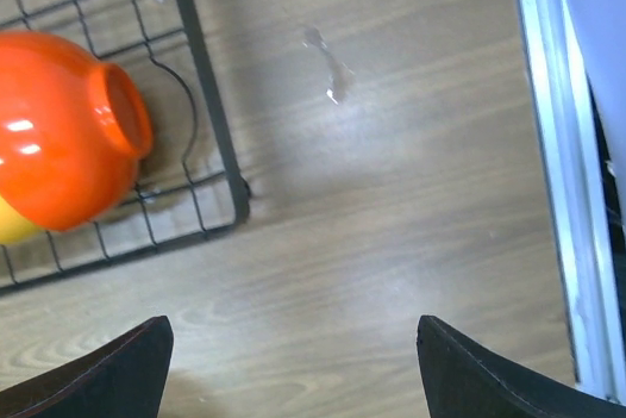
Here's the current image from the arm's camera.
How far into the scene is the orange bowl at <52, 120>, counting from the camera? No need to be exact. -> about 22 cm
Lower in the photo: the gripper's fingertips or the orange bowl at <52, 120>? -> the gripper's fingertips
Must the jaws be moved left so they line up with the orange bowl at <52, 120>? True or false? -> true
